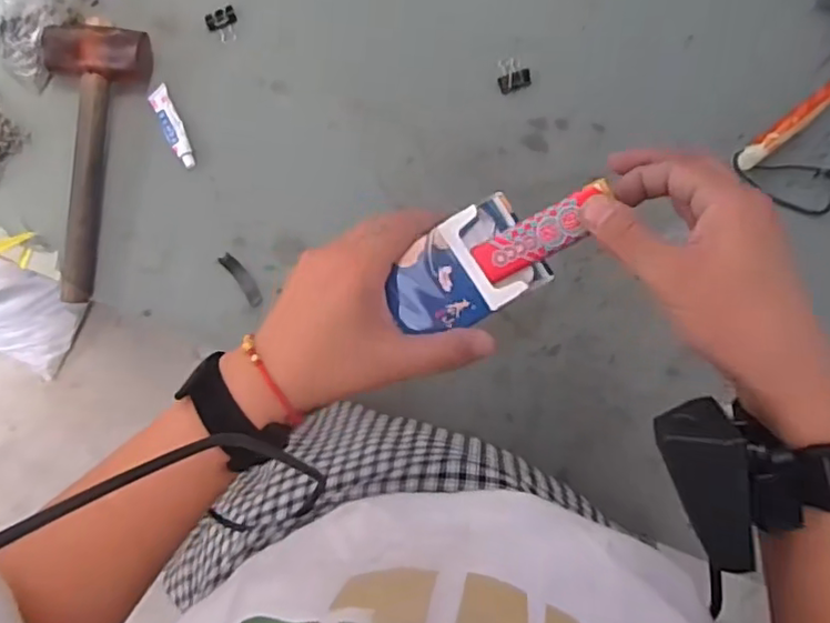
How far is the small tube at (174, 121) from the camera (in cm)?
70.0
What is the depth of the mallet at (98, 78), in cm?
68.2
